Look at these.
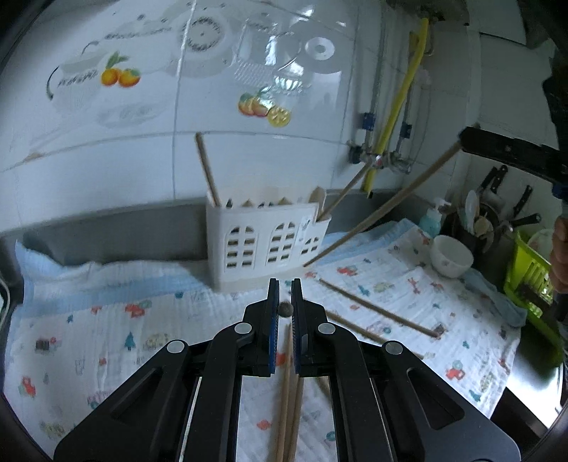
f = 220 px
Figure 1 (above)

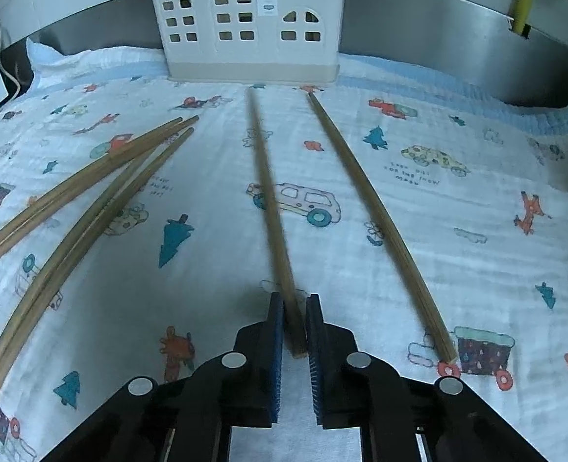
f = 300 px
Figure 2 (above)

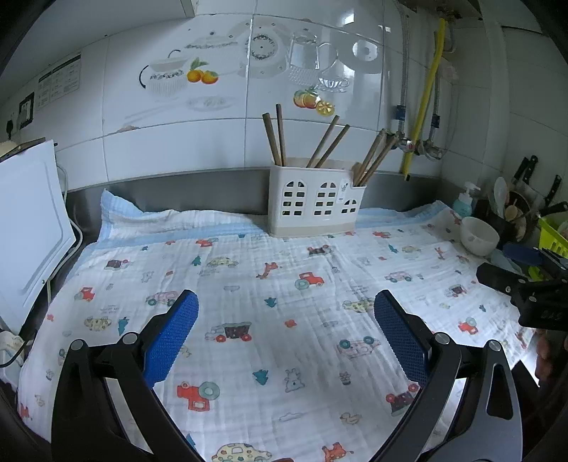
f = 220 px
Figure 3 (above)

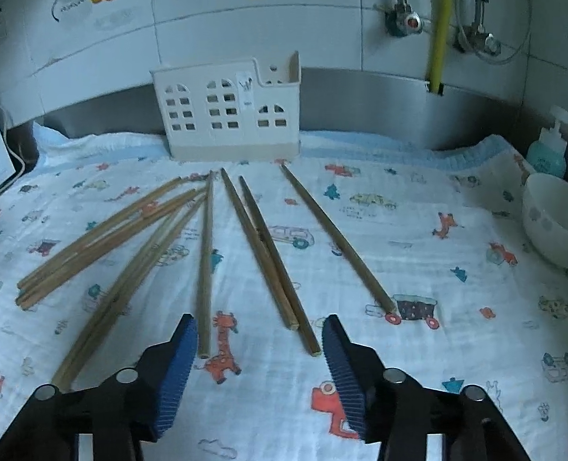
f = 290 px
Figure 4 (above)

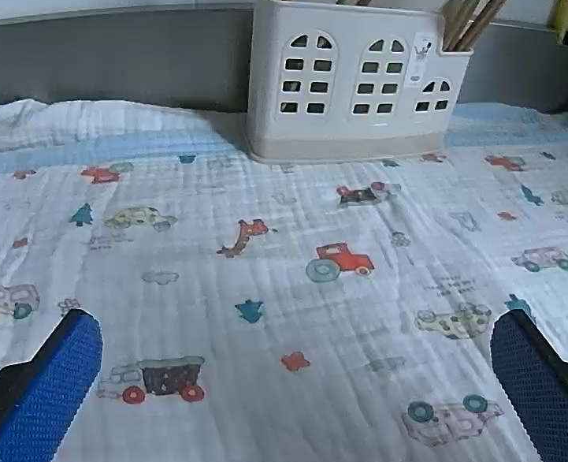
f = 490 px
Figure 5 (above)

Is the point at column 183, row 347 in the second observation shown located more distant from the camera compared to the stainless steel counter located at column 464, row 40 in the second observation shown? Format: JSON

{"value": false}

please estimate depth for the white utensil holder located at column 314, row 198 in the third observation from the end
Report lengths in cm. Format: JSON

{"value_cm": 39.9}

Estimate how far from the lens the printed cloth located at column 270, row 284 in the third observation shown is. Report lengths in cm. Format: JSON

{"value_cm": 31.0}

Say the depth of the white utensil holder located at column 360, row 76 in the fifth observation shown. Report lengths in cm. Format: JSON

{"value_cm": 37.2}

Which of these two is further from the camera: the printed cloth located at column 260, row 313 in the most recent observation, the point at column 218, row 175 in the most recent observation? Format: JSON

{"value": "point at column 218, row 175 in the most recent observation"}

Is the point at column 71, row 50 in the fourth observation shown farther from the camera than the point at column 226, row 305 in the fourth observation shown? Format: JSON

{"value": true}

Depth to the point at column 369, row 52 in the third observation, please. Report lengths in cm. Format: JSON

{"value_cm": 37.9}

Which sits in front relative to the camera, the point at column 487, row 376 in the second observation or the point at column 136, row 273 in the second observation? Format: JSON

{"value": "point at column 487, row 376 in the second observation"}

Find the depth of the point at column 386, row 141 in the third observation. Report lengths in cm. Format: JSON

{"value_cm": 51.4}

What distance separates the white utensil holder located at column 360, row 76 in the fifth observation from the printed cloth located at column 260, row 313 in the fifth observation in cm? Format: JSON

{"value_cm": 20.8}

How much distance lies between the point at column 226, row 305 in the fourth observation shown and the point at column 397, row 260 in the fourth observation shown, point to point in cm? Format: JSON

{"value_cm": 14.6}

